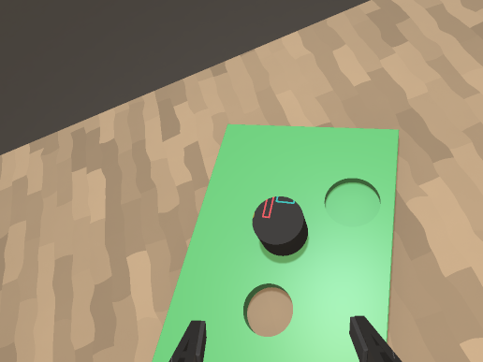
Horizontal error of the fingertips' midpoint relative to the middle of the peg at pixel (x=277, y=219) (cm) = 7.9
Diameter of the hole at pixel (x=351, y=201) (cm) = 3.9
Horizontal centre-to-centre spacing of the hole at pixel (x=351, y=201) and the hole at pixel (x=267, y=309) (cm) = 9.5
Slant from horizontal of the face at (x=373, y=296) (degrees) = 0
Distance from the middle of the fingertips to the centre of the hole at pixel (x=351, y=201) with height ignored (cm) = 10.5
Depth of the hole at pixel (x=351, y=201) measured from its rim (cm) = 0.7
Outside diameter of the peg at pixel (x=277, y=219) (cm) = 3.5
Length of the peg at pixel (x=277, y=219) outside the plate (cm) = 2.3
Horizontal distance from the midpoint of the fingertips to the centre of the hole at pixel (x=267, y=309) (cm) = 3.5
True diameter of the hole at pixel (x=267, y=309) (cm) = 3.4
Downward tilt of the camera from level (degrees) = 56
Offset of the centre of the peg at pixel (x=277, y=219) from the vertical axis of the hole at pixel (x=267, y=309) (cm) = 5.4
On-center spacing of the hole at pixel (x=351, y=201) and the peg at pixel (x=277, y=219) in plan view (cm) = 5.4
